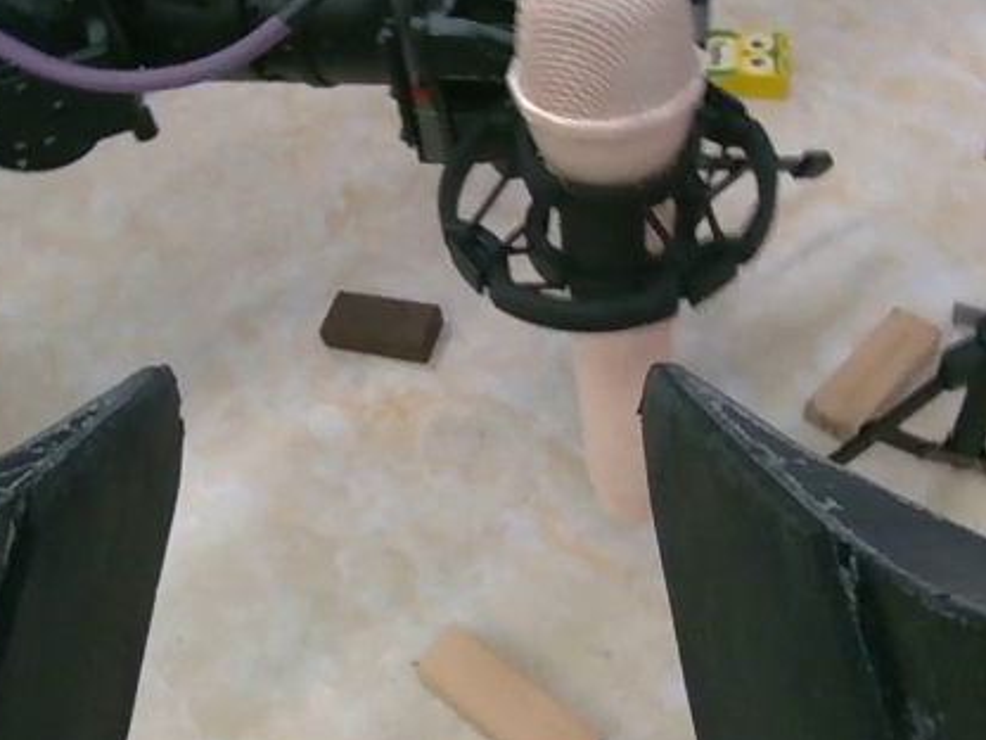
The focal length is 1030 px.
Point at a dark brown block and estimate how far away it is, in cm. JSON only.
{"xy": [382, 326], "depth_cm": 54.5}
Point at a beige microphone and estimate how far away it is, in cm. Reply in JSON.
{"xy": [600, 53], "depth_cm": 24.6}
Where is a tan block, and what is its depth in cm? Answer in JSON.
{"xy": [880, 368], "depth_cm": 47.4}
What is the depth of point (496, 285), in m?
0.287
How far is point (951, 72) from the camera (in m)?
0.630
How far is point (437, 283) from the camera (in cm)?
57.5
